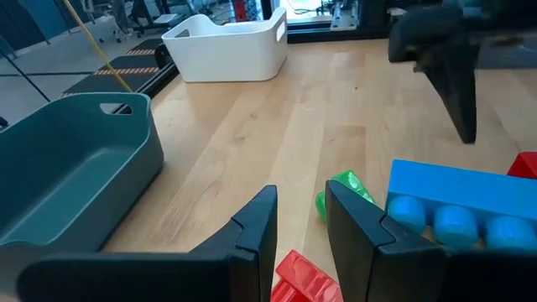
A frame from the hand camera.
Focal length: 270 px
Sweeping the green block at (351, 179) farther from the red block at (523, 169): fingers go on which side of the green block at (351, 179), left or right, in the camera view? Right.
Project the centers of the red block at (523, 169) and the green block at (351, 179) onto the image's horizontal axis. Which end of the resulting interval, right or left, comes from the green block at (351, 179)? Left.
